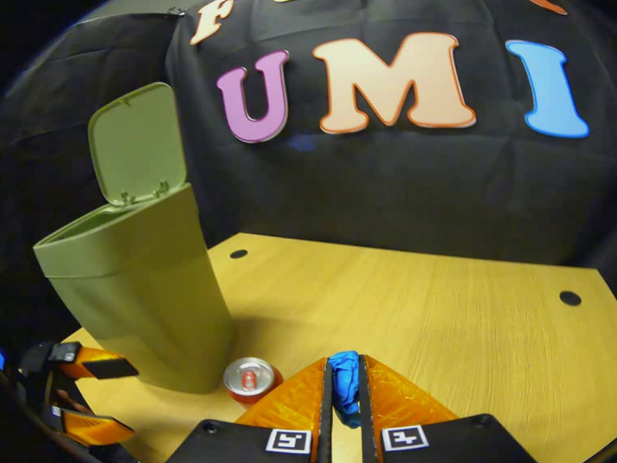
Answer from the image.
How far is the blue crumpled paper ball located at (344, 383) from me, looking through this camera?
The camera is 0.102 metres from the blue crumpled paper ball located at (344, 383).
How far is the spot at pixel (325, 78) from me, looking through this camera?
The camera is 0.545 metres from the spot at pixel (325, 78).
How far is the spot at pixel (317, 139) from me, looking through this camera?
The camera is 0.636 metres from the spot at pixel (317, 139).
How far is the light wooden desktop located at (440, 327) from me, looking through this camera?
The camera is 0.366 metres from the light wooden desktop located at (440, 327).
How far is the spot at pixel (274, 371) from me, looking through this camera?
The camera is 0.222 metres from the spot at pixel (274, 371).
How far is the spot at pixel (235, 172) from me, looking through this camera?
The camera is 0.853 metres from the spot at pixel (235, 172).
which one closer to camera, the spot at pixel (268, 81) or the spot at pixel (170, 152)?
The spot at pixel (170, 152) is in front.
